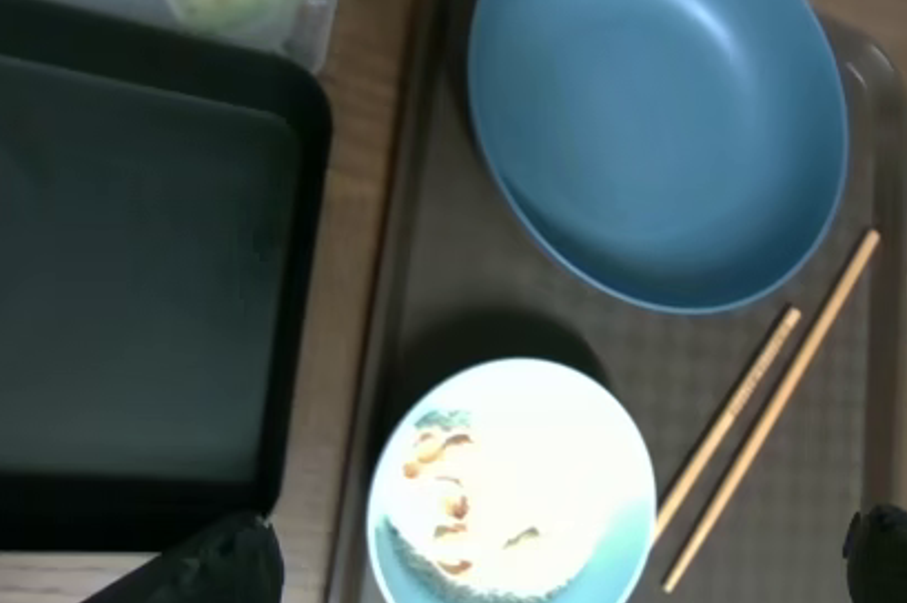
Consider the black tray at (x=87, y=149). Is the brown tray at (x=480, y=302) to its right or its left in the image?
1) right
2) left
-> 1
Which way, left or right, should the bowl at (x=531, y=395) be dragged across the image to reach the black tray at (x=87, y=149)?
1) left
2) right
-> 1
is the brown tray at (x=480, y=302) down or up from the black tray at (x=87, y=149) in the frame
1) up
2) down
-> 2
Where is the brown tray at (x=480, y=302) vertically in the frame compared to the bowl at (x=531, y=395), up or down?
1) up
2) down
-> 1
